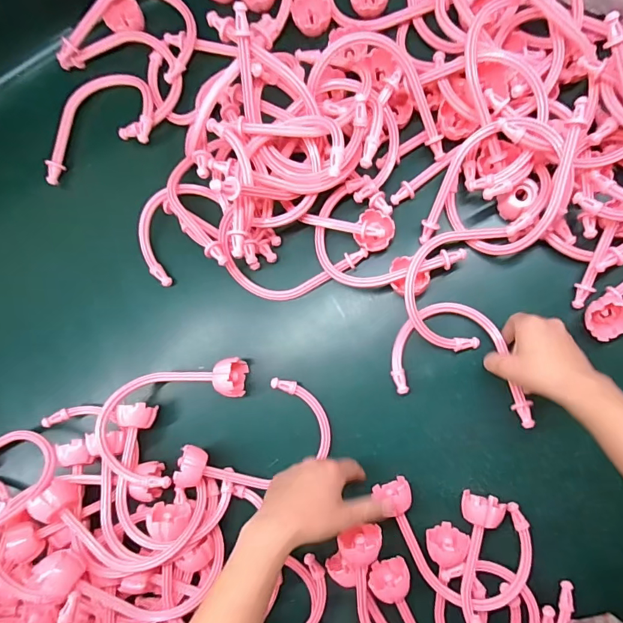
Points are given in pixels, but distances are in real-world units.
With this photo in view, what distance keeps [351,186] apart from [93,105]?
38.8 centimetres

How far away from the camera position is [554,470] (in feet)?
1.642

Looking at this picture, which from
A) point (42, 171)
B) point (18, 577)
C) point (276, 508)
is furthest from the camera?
point (42, 171)

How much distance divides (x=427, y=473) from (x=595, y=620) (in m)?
0.252

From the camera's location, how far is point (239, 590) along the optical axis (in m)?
0.351

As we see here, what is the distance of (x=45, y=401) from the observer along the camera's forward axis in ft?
2.153

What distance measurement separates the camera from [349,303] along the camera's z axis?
0.570 metres

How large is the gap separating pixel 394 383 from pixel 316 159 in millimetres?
284

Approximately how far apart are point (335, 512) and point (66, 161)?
596 millimetres

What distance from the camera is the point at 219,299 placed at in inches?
24.09

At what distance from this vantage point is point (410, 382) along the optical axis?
537mm

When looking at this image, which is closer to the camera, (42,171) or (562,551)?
(562,551)

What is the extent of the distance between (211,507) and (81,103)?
0.575 m

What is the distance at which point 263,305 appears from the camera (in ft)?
1.959

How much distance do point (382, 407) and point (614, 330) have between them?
0.289m

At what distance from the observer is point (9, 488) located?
2.142 feet

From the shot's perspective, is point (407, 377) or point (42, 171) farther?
point (42, 171)

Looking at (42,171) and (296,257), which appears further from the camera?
(42,171)

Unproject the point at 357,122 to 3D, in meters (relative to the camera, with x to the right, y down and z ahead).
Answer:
(0.052, -0.206, 0.492)

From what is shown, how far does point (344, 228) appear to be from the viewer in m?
0.551

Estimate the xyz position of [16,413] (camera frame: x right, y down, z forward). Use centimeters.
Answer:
(-42.6, 15.1, 67.1)

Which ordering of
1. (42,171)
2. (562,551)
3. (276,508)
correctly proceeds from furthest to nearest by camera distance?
(42,171), (562,551), (276,508)

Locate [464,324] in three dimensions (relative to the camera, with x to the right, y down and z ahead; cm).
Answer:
(19.0, 1.7, 52.7)
